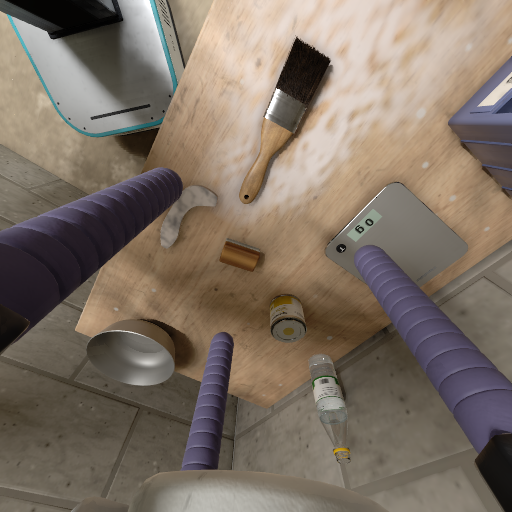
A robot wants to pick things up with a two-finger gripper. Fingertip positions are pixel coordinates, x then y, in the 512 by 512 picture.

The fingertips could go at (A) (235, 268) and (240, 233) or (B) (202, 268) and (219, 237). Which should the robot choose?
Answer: A

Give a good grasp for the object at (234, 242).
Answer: [[218, 256], [262, 248]]

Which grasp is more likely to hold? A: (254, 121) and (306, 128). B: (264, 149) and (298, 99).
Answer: A

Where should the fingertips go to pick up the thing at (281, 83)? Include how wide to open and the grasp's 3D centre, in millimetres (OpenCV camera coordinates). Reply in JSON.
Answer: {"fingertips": [[253, 126], [292, 147]], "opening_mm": 67, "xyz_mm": [26, -181, 343]}

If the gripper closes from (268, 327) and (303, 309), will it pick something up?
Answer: Yes

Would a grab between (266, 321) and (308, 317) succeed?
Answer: Yes

